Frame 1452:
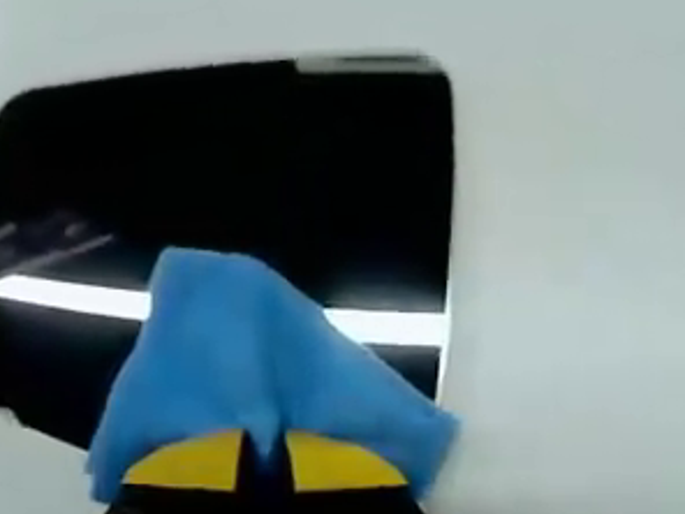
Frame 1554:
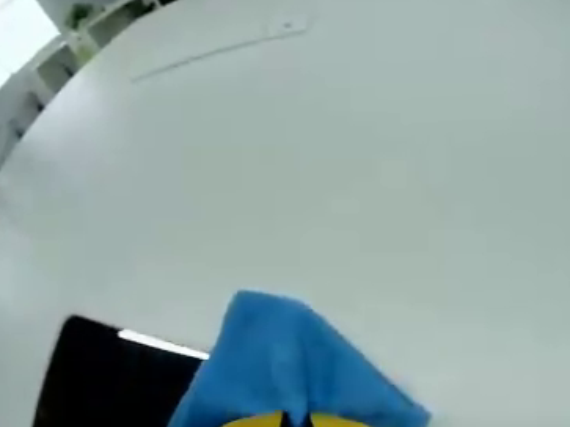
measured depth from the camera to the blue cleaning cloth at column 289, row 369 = 11.1 cm
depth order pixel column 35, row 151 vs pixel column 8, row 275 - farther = pixel column 35, row 151
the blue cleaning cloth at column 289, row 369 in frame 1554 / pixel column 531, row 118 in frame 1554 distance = 22.9 cm
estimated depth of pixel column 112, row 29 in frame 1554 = 311.9 cm
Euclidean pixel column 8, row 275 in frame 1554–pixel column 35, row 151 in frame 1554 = 32.9 cm
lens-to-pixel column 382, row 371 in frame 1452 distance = 12.2 cm
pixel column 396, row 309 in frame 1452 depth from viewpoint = 14.2 cm
